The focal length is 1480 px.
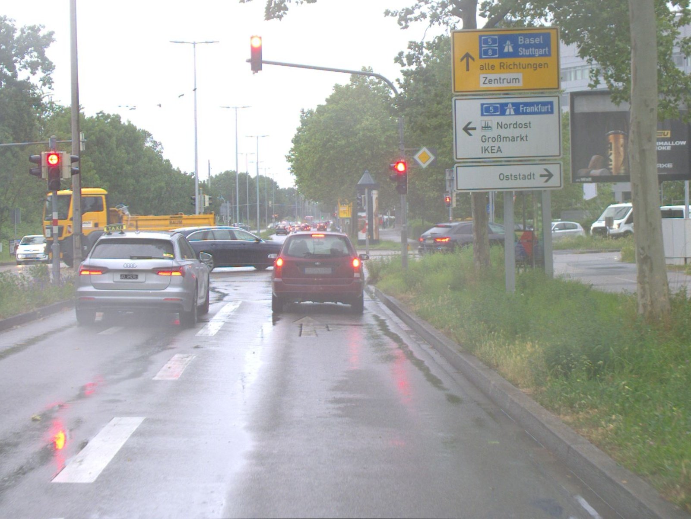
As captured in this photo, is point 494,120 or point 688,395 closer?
point 688,395

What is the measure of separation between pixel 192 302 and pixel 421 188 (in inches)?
245

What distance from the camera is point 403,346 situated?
2696cm

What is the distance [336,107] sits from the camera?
26.9 m

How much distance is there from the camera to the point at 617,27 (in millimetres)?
26178

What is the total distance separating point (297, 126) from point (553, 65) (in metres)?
4.75

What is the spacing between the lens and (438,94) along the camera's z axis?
1228 inches

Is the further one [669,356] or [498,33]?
[498,33]

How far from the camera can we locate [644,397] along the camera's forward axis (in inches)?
443

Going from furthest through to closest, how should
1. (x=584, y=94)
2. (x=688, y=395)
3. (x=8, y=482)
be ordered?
(x=584, y=94)
(x=688, y=395)
(x=8, y=482)

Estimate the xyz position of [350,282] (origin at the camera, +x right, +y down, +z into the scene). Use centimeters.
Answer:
(8, 41, 2642)

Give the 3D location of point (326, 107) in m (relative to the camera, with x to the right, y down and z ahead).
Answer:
(-0.34, -2.74, 26.88)

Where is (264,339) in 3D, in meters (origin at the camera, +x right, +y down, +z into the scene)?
(-1.49, 1.45, 27.05)

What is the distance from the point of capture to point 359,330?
27.0m

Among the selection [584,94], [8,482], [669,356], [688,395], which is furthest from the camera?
[584,94]

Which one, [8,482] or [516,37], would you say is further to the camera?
[516,37]

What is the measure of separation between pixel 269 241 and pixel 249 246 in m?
0.37

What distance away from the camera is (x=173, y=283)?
2235 cm

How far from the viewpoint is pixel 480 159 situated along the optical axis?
2684 cm

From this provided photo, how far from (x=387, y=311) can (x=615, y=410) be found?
16417mm

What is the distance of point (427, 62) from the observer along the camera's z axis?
2686cm

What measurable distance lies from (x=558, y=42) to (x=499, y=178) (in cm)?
263

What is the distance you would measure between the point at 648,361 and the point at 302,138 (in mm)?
14881
